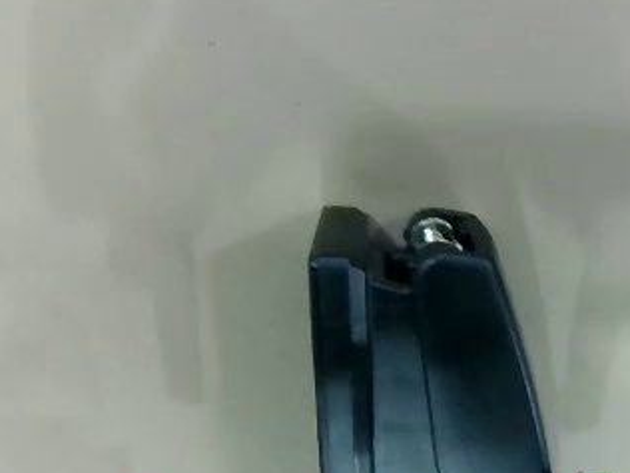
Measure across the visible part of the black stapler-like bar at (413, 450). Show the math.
Real size: about 4.1 cm
Edge pixels: (321, 458), (546, 441)
Size in the image = sqrt((546 - 321)^2 + (458 - 441)^2) = 226 px
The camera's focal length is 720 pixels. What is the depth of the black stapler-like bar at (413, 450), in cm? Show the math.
Distance from the camera = focal length * real size / size in the image = 720 * 4.1 / 226 = 13.1 cm
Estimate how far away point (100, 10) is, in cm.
13.5
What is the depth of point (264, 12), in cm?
13.3
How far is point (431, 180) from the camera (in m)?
0.143
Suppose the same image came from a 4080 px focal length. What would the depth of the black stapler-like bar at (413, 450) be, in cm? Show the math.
Distance from the camera = focal length * real size / size in the image = 4080 * 4.1 / 226 = 74.0 cm
